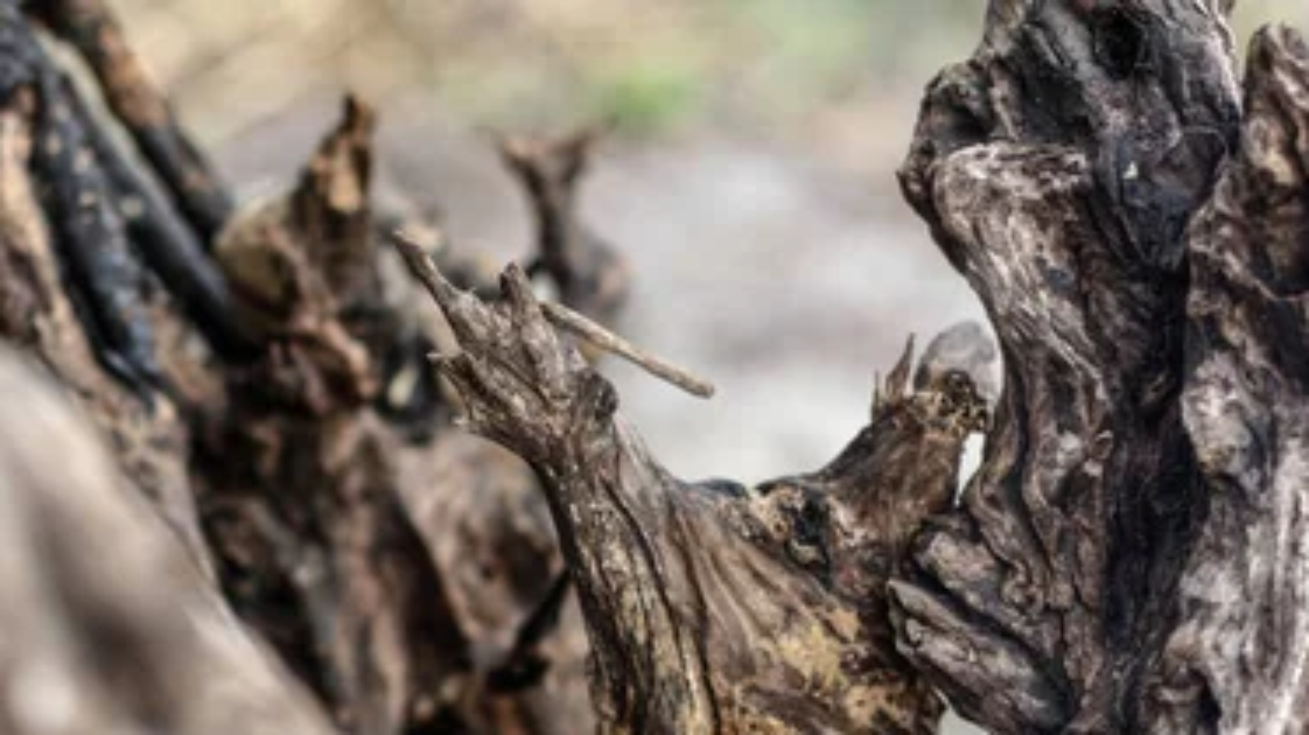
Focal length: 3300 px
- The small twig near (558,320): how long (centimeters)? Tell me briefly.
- The real-world length of the small twig near (558,320) comes to approximately 7.6 centimeters.
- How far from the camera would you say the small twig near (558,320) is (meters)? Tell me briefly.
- From where the picture was taken, the small twig near (558,320) is about 0.726 meters away.
